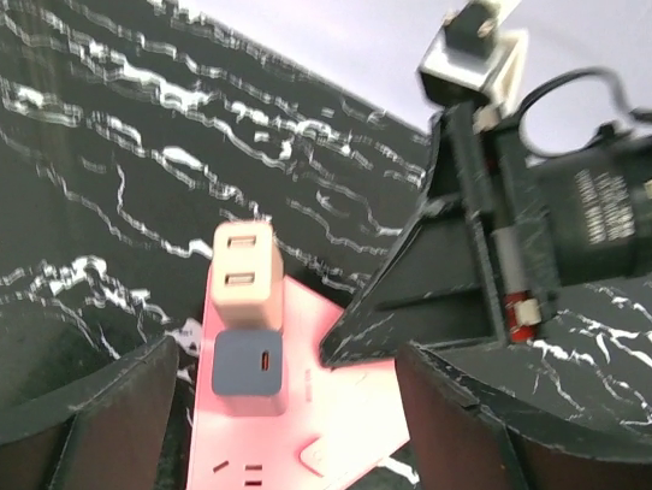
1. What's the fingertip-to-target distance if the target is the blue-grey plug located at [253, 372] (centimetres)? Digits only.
4.1
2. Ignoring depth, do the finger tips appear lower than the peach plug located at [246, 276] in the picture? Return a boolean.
True
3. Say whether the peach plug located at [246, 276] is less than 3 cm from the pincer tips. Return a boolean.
False
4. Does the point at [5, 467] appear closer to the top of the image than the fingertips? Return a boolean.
False
